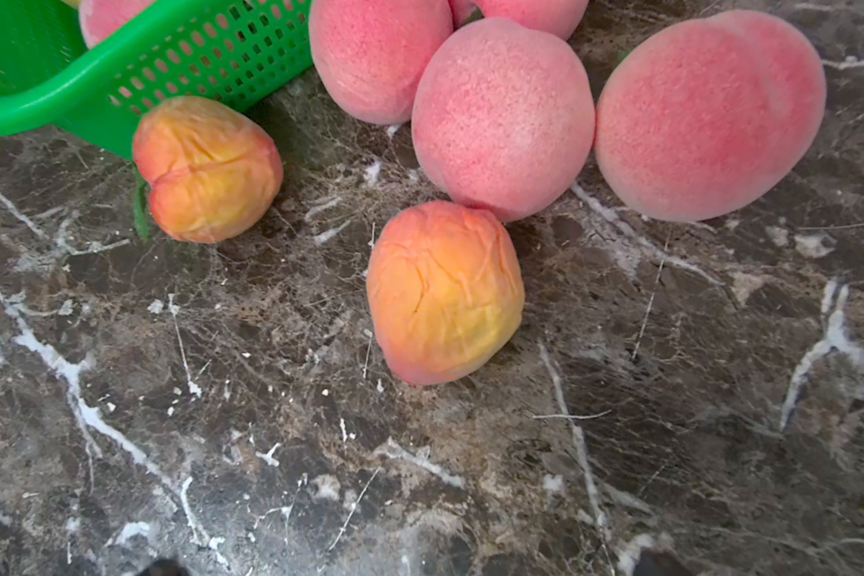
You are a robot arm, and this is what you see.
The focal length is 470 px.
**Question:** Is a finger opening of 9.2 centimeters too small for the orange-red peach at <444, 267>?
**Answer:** no

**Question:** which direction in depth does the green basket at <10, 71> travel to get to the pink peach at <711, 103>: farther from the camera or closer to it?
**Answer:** closer

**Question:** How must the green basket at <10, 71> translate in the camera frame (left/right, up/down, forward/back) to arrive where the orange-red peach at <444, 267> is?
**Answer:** right: 23.2 centimeters; down: 10.8 centimeters; back: 8.0 centimeters

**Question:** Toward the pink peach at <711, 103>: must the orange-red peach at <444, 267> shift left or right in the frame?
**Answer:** right

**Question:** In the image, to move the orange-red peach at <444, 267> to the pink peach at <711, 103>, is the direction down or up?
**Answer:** up

